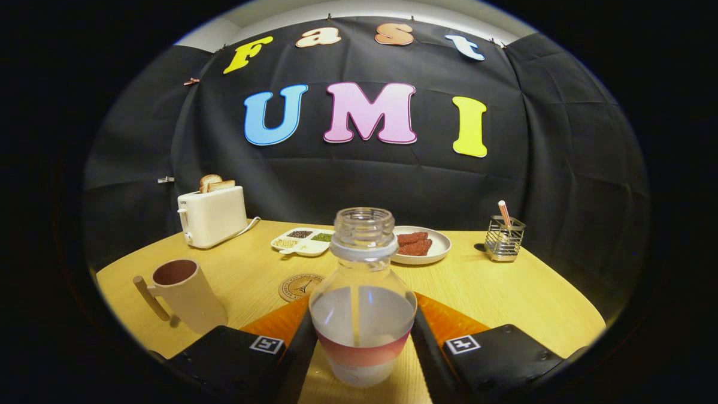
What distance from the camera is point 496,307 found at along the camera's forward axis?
0.631ft

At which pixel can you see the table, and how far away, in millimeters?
(520, 297), 200 millimeters

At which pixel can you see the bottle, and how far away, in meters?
(363, 303), 0.090 meters

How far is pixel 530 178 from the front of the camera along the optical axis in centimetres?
61.1

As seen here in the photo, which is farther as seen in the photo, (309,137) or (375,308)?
(309,137)

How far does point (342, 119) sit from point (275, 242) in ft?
1.743

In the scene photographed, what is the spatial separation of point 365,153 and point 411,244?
40.7cm

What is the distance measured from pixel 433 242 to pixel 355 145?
0.460m

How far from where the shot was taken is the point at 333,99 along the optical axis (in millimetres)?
658

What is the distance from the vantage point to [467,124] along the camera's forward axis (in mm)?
627

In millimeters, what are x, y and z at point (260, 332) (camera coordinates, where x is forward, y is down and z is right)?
(74, 80, -56)

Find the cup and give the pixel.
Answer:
(184,291)

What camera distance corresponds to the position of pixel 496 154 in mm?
632

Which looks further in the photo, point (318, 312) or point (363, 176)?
point (363, 176)

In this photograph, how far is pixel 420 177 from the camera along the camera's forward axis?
67.7 centimetres

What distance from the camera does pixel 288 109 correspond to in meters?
0.679

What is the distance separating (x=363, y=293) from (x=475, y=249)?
1.453 feet

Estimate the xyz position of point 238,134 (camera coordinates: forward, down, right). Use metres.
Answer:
(0.714, -0.356, -0.542)

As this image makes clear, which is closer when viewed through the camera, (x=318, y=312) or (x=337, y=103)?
(x=318, y=312)

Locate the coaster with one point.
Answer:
[300, 286]

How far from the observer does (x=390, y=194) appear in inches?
27.44
